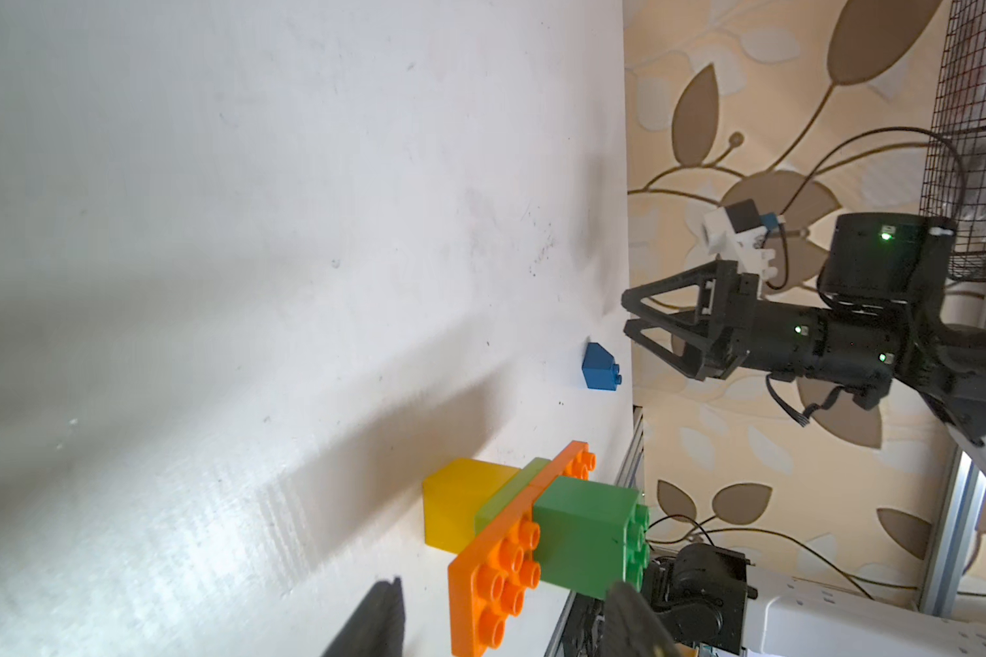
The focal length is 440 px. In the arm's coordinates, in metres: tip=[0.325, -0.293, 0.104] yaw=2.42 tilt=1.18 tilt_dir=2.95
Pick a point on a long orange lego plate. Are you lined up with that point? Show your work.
Long orange lego plate: pixel (495, 571)
Going straight down, the gripper lands at: (251, 538)
Offset right in the image ≈ 0.043 m
Offset up in the image ≈ -0.015 m
Image right, in the arm's axes = (cos(yaw), sin(yaw)) = (cos(2.42), sin(2.42)) = (-0.751, 0.661)
Image up, in the arm's axes = (-sin(yaw), cos(yaw)) = (-0.661, -0.751)
Move = offset right × image right + offset up × image up = 0.043 × (-0.751, 0.661) + (-0.015) × (-0.661, -0.751) = (-0.022, 0.040) m
Target = tip + move = (0.325, -0.293) + (-0.022, 0.040) = (0.303, -0.253) m
Distance to move = √((-0.022)² + 0.040²) = 0.046 m
Lined up (within 0.02 m)? 0.046 ≥ 0.02, so no
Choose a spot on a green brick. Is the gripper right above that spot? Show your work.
Green brick: pixel (591, 552)
Going straight down, the gripper lands at: (251, 538)
Offset right in the image ≈ 0.080 m
Offset up in the image ≈ -0.019 m
Image right, in the arm's axes = (cos(yaw), sin(yaw)) = (cos(2.42), sin(2.42)) = (-0.751, 0.661)
Image up, in the arm's axes = (-sin(yaw), cos(yaw)) = (-0.661, -0.751)
Move = offset right × image right + offset up × image up = 0.080 × (-0.751, 0.661) + (-0.019) × (-0.661, -0.751) = (-0.048, 0.067) m
Target = tip + move = (0.325, -0.293) + (-0.048, 0.067) = (0.277, -0.226) m
Distance to move = √((-0.048)² + 0.067²) = 0.082 m
Lined up (within 0.02 m)? 0.082 ≥ 0.02, so no
